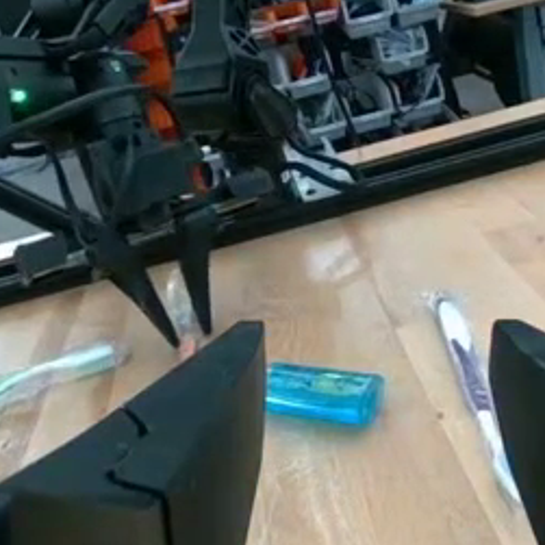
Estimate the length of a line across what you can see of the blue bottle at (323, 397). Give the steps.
Physical size ≈ 3.0 cm
Opposite edges: (320, 422), (327, 368)
Size in pixels = sqrt((327 - 320)^2 + (422 - 368)^2) = 54 px
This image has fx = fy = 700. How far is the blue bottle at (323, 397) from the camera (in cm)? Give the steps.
Distance = focal length * physical size / size in pixels = 700 * 3.0 / 54 = 38.9 cm
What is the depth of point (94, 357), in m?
0.479
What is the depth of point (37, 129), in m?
0.426
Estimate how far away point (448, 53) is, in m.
2.270
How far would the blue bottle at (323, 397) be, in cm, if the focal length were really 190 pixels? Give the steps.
Distance = focal length * physical size / size in pixels = 190 * 3.0 / 54 = 10.6 cm
